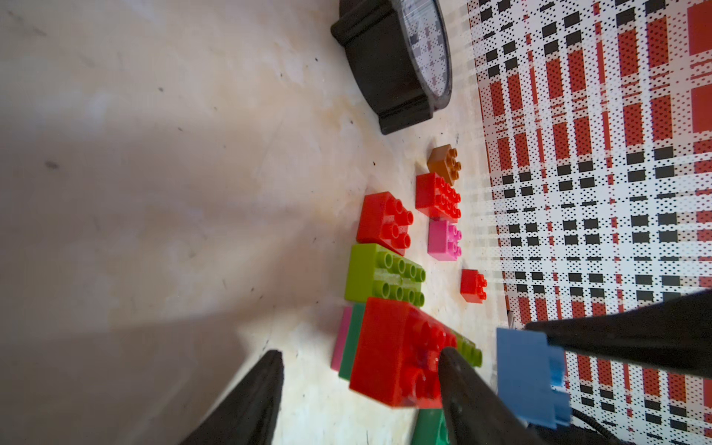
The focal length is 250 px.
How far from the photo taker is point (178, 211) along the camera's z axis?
8.6cm

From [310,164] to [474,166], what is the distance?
37.2 centimetres

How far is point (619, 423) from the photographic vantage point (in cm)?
55.6

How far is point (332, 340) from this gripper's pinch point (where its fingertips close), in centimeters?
4.8

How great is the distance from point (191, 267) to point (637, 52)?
698 millimetres

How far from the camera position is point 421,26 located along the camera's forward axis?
0.204 meters

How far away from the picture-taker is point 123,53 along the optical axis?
0.255ft

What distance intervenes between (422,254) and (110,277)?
214mm

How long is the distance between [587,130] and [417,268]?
541 mm

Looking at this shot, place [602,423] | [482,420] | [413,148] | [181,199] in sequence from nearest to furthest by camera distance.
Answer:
[482,420]
[181,199]
[413,148]
[602,423]

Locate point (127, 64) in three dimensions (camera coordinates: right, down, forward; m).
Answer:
(-0.073, -0.046, 0.078)

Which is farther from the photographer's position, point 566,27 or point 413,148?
point 566,27

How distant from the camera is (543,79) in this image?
51.0 cm

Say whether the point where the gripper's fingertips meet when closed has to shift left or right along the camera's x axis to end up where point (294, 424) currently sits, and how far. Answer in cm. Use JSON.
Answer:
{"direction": "left", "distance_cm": 3.0}

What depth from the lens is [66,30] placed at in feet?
0.226

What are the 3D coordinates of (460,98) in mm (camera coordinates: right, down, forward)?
(161, -181, 398)

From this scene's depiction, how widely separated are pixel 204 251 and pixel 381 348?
0.073 meters

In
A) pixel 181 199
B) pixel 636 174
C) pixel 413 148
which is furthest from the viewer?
pixel 636 174

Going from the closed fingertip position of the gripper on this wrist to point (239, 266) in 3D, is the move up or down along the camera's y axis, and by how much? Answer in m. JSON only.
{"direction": "up", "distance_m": 0.033}

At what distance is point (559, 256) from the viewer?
0.556 meters

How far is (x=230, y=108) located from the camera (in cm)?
10.3

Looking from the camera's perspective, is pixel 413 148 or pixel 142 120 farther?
pixel 413 148

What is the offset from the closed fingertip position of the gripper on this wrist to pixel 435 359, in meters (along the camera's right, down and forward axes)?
(0.030, 0.002, 0.005)

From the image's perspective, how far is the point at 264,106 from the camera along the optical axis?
0.116 meters

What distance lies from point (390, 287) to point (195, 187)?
0.111 metres

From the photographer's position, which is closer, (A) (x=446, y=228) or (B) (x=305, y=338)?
(B) (x=305, y=338)

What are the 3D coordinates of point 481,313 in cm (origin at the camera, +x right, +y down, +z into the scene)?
(19.0, 13.7, 39.1)
